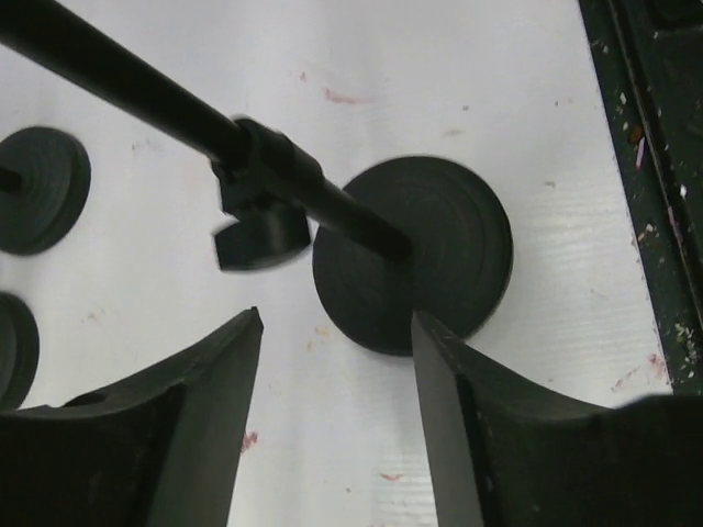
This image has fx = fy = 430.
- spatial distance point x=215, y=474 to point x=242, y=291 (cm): 19.6
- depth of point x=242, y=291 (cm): 28.5
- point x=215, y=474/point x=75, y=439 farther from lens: point x=215, y=474
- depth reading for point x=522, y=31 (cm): 26.9
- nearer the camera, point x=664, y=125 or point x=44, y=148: point x=664, y=125
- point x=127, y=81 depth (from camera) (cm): 8.8
